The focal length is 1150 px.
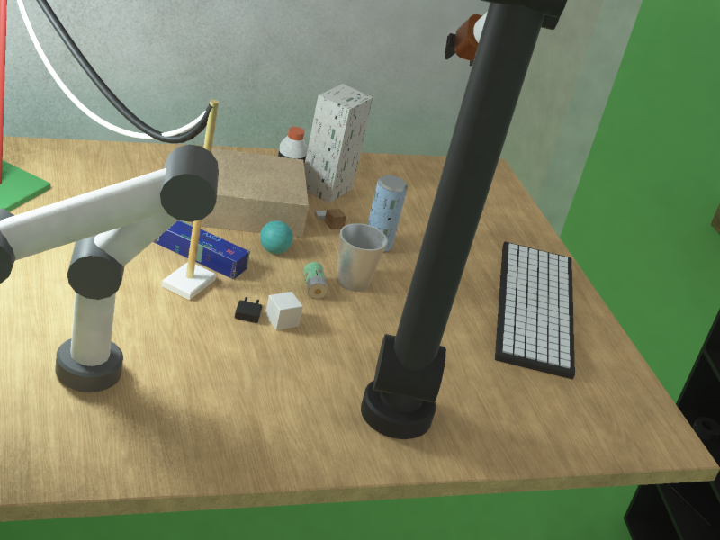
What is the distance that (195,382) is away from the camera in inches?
65.97

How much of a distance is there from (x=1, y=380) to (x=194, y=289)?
355 mm

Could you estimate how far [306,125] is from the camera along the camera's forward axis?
2.450m

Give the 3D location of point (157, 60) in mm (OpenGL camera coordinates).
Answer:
(-400, 412, -2275)

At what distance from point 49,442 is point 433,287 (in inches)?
21.45

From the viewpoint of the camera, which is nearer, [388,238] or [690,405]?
[388,238]

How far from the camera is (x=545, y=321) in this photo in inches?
77.00

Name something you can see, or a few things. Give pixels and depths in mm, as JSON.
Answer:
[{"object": "can", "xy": [388, 206], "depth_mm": 2002}]

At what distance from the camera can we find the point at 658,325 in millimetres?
3815

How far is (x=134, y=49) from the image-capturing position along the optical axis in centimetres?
224.9

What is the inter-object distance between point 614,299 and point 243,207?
2.179 metres

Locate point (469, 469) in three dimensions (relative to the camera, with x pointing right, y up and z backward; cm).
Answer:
(15.5, -28.3, -163.7)

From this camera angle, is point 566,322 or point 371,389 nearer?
point 371,389

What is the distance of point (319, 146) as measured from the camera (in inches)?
83.70

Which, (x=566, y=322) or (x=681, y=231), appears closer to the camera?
(x=566, y=322)

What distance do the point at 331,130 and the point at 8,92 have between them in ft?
2.129

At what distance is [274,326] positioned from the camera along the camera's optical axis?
1815mm

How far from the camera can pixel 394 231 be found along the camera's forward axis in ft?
6.706
